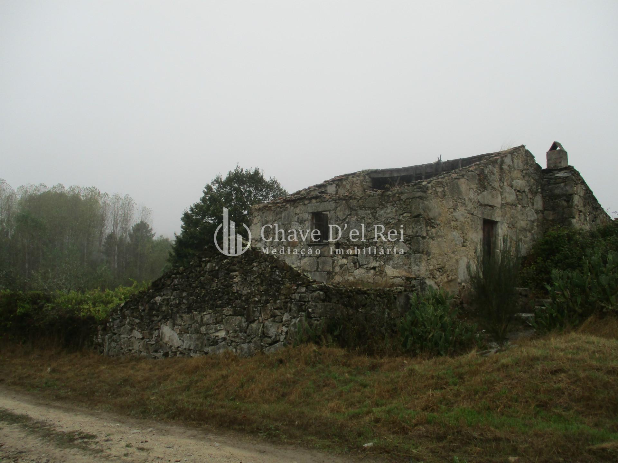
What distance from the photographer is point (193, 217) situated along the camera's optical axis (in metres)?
27.9

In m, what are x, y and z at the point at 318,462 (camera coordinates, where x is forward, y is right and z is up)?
(4.17, 0.09, -2.20)

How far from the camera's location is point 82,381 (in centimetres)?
800

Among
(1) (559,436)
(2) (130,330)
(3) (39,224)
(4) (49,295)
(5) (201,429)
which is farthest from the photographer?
(3) (39,224)

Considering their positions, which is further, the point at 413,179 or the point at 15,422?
the point at 413,179

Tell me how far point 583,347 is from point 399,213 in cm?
488

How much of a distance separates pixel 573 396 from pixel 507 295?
3293mm

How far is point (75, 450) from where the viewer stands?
4602mm

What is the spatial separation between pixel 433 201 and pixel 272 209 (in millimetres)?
5388

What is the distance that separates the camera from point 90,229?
3575 cm

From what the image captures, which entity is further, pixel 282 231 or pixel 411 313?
pixel 282 231

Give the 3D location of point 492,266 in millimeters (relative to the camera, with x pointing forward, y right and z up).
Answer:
(8219, 3435, -647)

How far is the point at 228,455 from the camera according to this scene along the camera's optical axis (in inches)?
173

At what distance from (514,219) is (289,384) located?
853 cm

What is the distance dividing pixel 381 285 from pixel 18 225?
101 feet

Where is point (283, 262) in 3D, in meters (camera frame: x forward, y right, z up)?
(8.09, -0.47, -0.57)

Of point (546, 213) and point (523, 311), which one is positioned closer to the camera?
point (523, 311)

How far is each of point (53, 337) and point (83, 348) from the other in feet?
3.18

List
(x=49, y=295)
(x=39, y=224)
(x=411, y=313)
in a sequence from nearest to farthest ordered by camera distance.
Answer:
(x=411, y=313)
(x=49, y=295)
(x=39, y=224)

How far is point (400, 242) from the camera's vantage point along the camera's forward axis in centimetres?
980

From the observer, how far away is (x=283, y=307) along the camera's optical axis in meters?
7.91

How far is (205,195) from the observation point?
29375 mm

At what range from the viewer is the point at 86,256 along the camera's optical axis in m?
35.2
